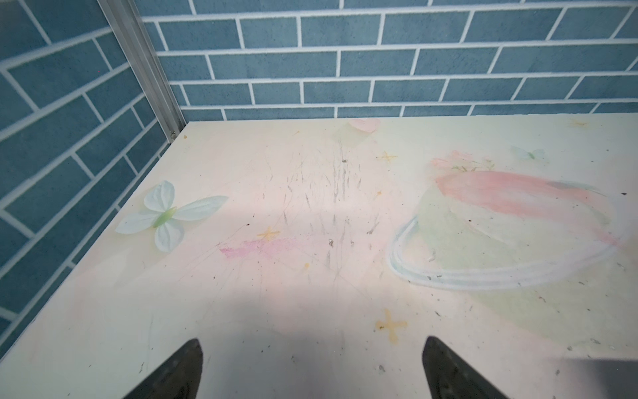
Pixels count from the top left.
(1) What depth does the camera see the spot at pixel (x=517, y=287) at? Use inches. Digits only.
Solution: 7.5
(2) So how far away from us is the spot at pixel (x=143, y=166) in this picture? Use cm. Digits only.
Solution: 38.4
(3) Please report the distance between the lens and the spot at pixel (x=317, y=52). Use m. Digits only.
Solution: 0.366
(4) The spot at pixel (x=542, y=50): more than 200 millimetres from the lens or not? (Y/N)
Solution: Y
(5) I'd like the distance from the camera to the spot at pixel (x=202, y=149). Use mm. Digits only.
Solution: 349
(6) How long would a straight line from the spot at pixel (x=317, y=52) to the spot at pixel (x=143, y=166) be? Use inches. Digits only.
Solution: 13.5
